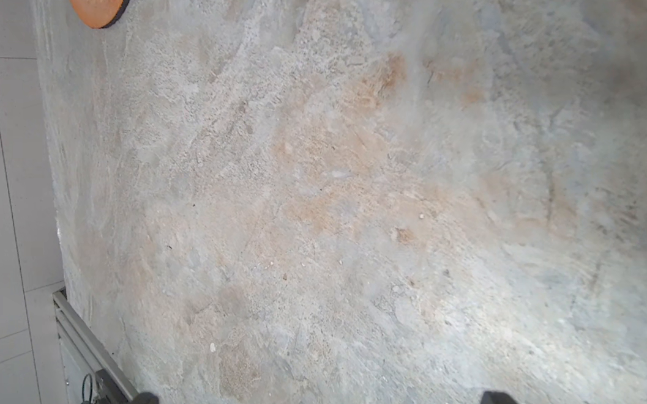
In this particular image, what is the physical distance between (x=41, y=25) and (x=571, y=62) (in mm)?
595

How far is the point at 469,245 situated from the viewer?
0.157m

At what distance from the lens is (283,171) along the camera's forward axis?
0.738 feet

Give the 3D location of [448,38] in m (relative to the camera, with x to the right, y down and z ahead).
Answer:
(0.045, -0.055, 0.145)

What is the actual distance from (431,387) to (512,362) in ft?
0.135

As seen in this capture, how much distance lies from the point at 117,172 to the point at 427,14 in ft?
1.143

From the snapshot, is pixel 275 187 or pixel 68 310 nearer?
pixel 275 187

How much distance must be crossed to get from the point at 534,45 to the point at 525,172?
3.8 centimetres

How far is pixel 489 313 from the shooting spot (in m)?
0.157

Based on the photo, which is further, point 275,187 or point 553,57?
point 275,187

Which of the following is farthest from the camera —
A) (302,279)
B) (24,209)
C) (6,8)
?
(24,209)

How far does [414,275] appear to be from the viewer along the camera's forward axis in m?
0.177

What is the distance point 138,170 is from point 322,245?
22.8 centimetres

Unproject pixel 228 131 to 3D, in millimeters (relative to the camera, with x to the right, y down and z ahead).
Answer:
(-60, -42, 254)

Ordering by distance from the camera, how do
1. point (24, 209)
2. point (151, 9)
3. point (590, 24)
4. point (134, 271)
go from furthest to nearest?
point (24, 209)
point (134, 271)
point (151, 9)
point (590, 24)

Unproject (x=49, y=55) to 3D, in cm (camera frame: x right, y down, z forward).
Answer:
(-33.8, -17.0, 49.4)

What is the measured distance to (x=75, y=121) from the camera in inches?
18.47

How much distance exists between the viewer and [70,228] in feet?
1.832

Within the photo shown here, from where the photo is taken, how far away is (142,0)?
0.301m

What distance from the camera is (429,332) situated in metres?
0.178

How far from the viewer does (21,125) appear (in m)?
0.612

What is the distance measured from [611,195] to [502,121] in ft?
0.124
